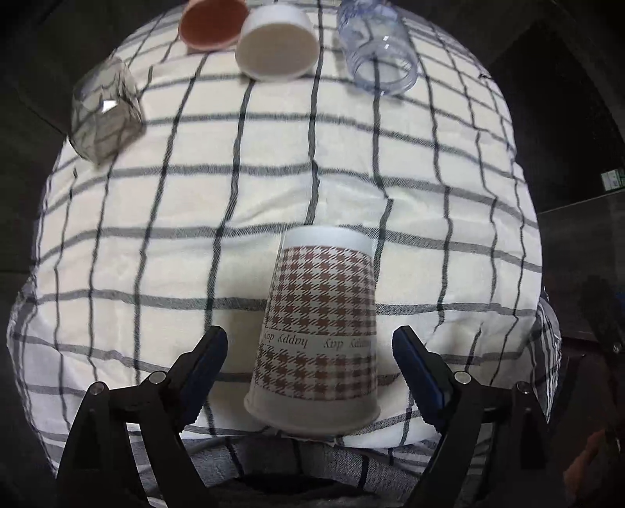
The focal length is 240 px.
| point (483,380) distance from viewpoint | 16.7 cm. |
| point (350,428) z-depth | 8.4 cm. |
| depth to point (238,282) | 15.3 cm. |
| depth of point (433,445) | 15.7 cm. |
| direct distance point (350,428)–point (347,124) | 20.3 cm. |
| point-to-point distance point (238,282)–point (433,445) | 22.8 cm. |
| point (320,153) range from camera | 16.6 cm. |
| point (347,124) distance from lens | 17.0 cm. |
